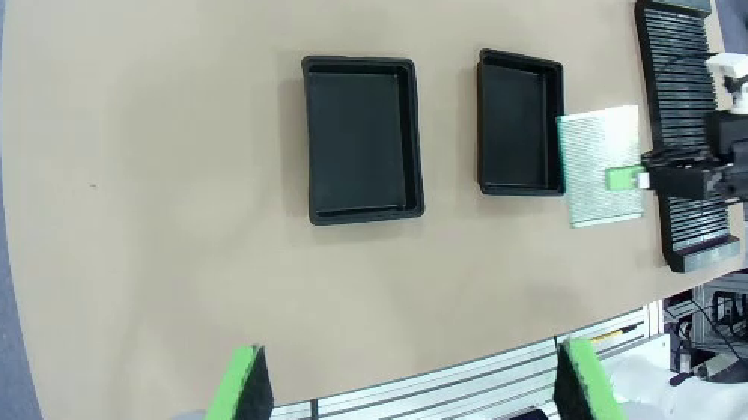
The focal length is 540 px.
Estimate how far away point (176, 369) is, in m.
0.55
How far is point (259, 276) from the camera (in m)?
0.59
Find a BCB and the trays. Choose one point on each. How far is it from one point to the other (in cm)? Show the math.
BCB: pixel (601, 166), depth ~ 52.8 cm
Trays: pixel (363, 139), depth ~ 64.3 cm
Gap in the image plane ~ 25.3 cm
Depth gap = 64.3 - 52.8 = 11.5 cm
Distance = sqrt(gap in the image plane**2 + depth gap**2) = sqrt(25.3**2 + 11.5**2) = 27.8 cm
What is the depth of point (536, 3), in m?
0.76
